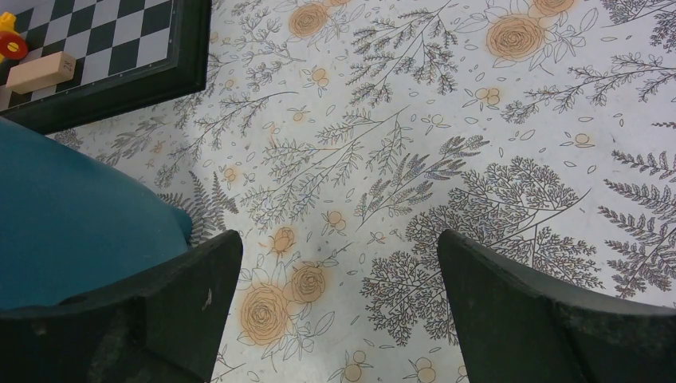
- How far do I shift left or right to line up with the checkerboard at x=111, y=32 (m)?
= left: 0.239
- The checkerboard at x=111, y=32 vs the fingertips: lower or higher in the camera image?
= higher
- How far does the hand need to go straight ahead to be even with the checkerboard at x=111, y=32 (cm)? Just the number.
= 27.5
